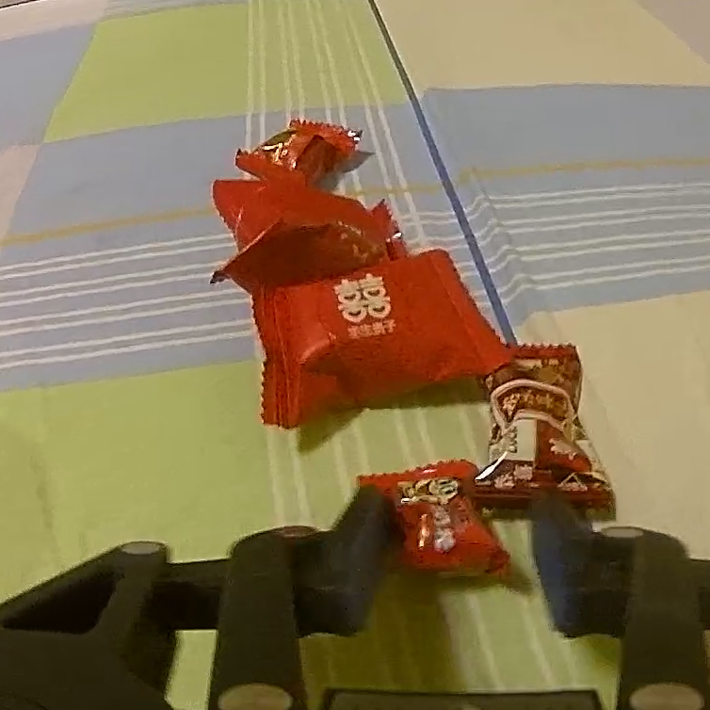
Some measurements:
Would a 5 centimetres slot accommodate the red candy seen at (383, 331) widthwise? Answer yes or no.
yes

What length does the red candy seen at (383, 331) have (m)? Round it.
I'd say 0.06 metres.

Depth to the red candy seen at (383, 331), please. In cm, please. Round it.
Roughly 18 centimetres.

